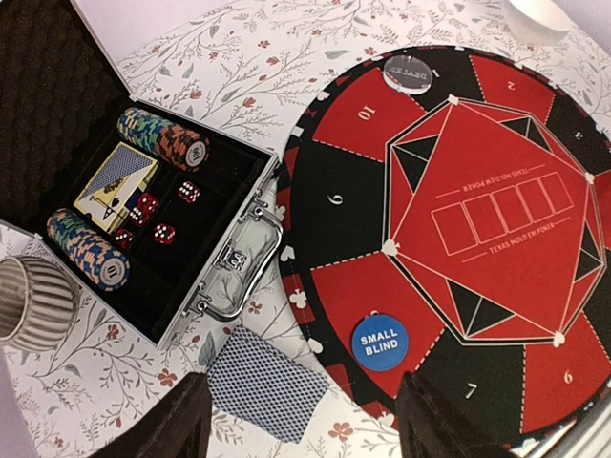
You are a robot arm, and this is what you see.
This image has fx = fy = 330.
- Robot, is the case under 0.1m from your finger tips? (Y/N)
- N
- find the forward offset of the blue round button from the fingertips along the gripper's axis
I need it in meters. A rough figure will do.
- 0.13m
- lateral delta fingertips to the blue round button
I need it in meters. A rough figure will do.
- 0.06m to the right
